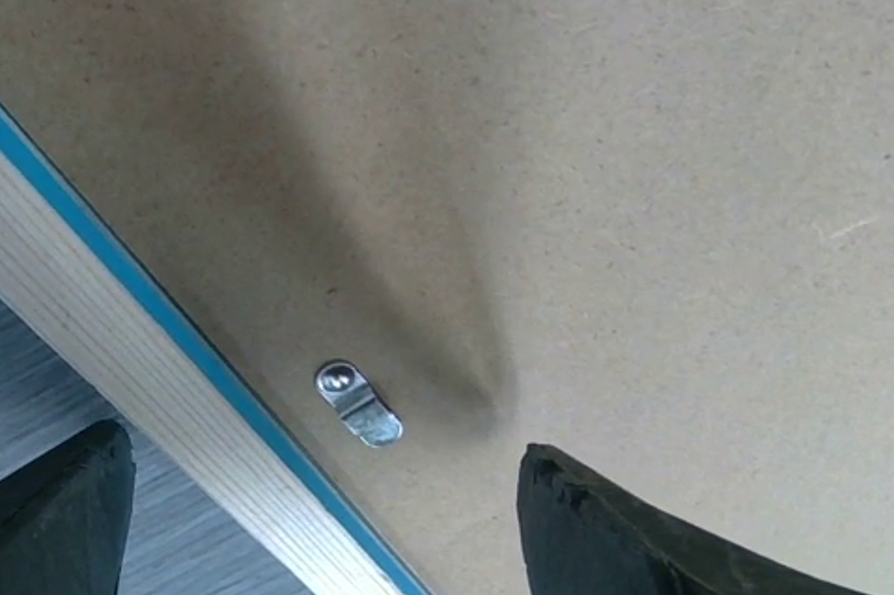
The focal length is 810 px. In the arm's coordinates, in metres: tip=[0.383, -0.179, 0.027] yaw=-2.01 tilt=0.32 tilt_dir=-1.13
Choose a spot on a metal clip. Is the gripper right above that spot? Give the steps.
Metal clip: pixel (346, 390)
Spot straight below the gripper: (318, 428)
Error right in the picture ≈ 0.005 m
Error up in the picture ≈ 0.008 m
Picture right, in the arm's axes = (cos(yaw), sin(yaw)) = (cos(-2.01), sin(-2.01)) = (-0.425, -0.905)
Picture up, in the arm's axes = (-sin(yaw), cos(yaw)) = (0.905, -0.425)
Move = error right · picture right + error up · picture up = 0.005 · (-0.425, -0.905) + 0.008 · (0.905, -0.425) = (0.005, -0.008) m
Target = tip + move = (0.383, -0.179) + (0.005, -0.008) = (0.388, -0.187) m
Distance to move = √(0.005² + (-0.008)²) = 0.009 m
Lined up (within 0.02 m)? 0.009 < 0.02, so yes
